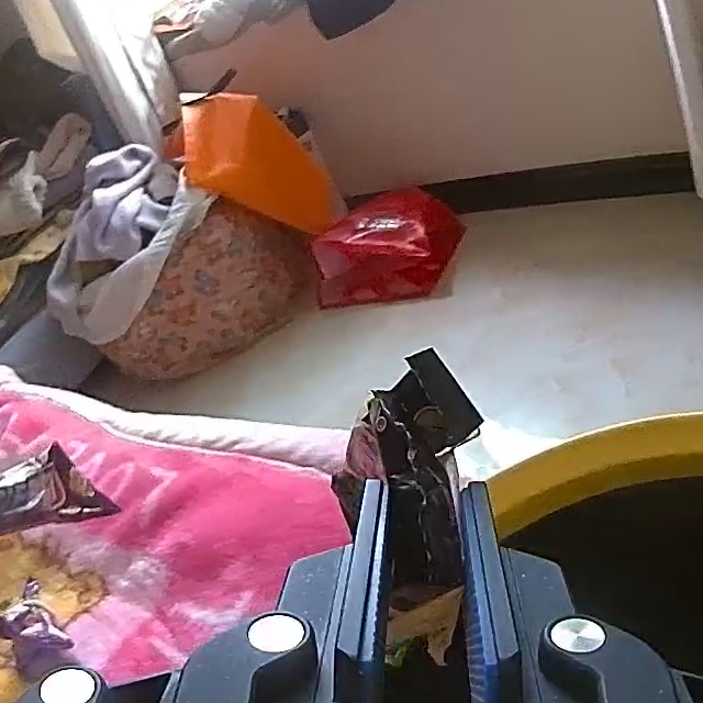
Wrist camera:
Which side edge, left or right, would the wrapper leave the frame through if it took the shortest horizontal path out?
left

To drop the wrapper out of the shot soonest, which way should the camera pan, left or right?
right

